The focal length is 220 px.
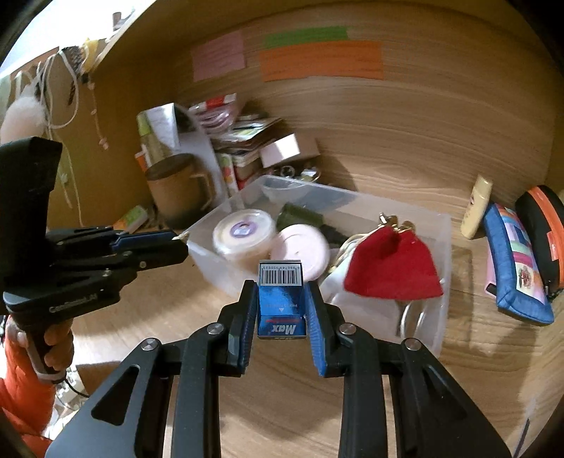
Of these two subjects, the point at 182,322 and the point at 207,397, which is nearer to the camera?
the point at 207,397

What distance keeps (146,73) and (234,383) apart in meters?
0.590

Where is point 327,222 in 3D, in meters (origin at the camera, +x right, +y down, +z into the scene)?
(0.068, -0.017, 0.298)

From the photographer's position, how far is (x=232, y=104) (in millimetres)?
313

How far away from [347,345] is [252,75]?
0.420 m

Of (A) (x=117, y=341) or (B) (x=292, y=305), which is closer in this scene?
(B) (x=292, y=305)

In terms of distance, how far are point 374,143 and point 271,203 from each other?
192 mm

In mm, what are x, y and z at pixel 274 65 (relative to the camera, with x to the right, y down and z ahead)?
(-7, -289, 288)

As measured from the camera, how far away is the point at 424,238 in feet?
0.708

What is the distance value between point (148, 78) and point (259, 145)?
1.118 ft

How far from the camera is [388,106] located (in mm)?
249

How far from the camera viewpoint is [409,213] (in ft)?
0.697

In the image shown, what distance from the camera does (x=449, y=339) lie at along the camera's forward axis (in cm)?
15.3

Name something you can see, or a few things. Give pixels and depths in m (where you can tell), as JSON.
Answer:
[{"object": "blue patchwork case", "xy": [514, 267]}, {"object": "cream bottle", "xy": [475, 208]}, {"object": "small blue box marked Max", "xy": [281, 302], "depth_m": 0.118}, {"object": "black-orange case", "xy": [546, 232]}, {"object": "red pouch", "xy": [391, 271], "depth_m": 0.148}]

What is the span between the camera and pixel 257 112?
1.201 ft

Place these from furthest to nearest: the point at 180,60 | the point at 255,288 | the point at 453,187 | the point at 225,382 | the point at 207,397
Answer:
the point at 180,60
the point at 453,187
the point at 225,382
the point at 255,288
the point at 207,397

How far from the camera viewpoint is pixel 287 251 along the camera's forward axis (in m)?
0.221

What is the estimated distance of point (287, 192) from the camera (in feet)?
1.014
